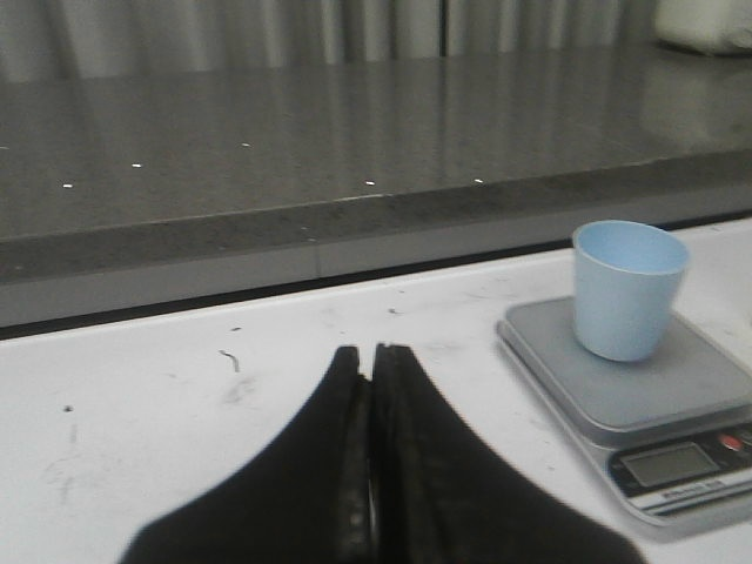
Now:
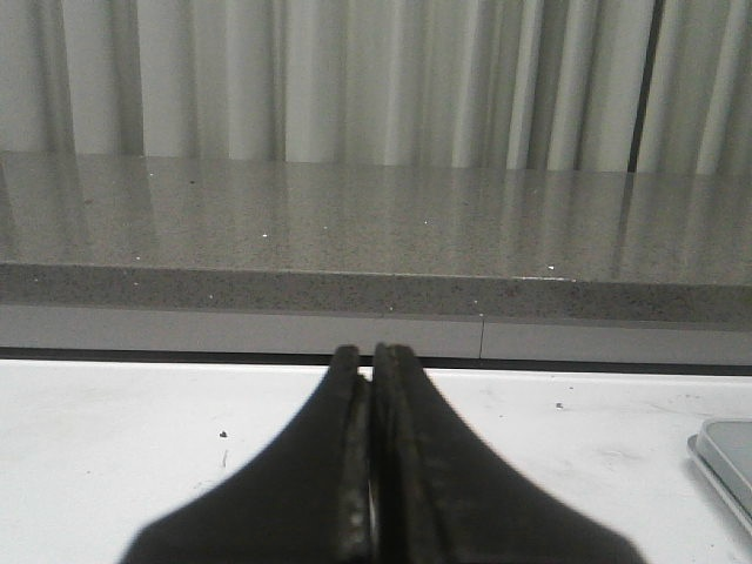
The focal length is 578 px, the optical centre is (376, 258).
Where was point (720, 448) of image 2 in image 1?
[517, 330]
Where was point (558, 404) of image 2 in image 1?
[391, 310]
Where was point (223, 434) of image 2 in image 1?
[68, 408]
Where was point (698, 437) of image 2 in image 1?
[502, 323]
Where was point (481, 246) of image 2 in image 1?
[304, 167]
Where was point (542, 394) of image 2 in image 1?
[376, 302]
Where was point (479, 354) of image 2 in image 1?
[316, 274]
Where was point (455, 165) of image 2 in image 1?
[271, 64]
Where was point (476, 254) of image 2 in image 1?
[300, 178]
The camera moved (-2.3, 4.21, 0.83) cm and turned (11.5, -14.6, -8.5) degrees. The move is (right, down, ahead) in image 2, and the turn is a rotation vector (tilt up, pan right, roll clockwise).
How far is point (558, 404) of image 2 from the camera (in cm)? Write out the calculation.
Match in image 1: (391, 310)
Lens distortion: small
With the camera's turn undone = (391, 310) rotated by (-11.5, 14.6, 8.5) degrees = (529, 449)
Parallax in y = 449 − 404 = 45 px
Pixels from centre = 449 − 258 = 191 px
Depth = (focal length × move down − pixels from centre × move ahead) ÷ parallax = (578 × 4.21 − 191 × 0.83) ÷ 45 = (2433.38 − 158.53) ÷ 45 = 2274.85 ÷ 45 = 50.6 cm
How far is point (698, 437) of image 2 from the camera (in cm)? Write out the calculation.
Match in image 1: (502, 323)
Lens distortion: small
With the camera's turn undone = (502, 323) rotated by (-11.5, 14.6, 8.5) degrees = (658, 491)
Parallax in y = 491 − 437 = 54 px
Pixels from centre = 491 − 258 = 233 px
Depth = (focal length × move down − pixels from centre × move ahead) ÷ parallax = (578 × 4.21 − 233 × 0.83) ÷ 54 = (2433.38 − 193.39) ÷ 54 = 2239.99 ÷ 54 = 41.5 cm
